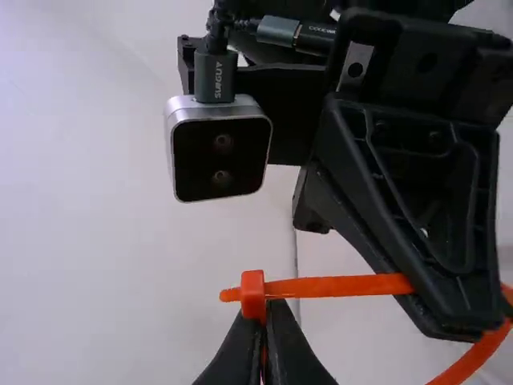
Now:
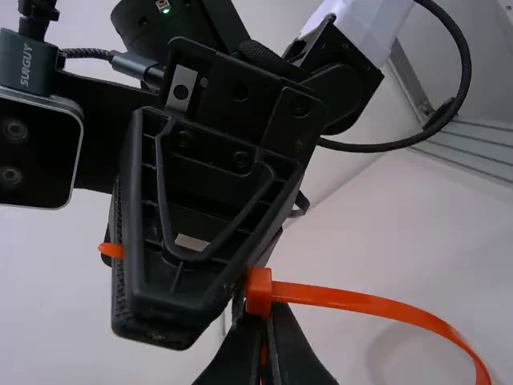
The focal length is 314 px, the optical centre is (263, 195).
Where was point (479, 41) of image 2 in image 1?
out of view
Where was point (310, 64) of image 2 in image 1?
out of view
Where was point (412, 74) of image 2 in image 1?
out of view
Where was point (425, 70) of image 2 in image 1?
out of view
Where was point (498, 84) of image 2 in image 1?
out of view
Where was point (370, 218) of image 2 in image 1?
hidden
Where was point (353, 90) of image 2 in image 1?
out of view
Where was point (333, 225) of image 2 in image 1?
hidden
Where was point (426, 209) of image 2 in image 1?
out of view
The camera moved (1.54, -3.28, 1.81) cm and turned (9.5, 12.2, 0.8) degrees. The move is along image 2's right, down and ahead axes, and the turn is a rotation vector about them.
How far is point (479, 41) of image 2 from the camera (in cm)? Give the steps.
Match in image 1: out of view, so can't triangulate
Depth by eye ≈ 86.7 cm
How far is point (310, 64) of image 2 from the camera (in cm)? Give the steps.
Match in image 1: out of view, so can't triangulate
Depth by eye ≈ 20.6 cm
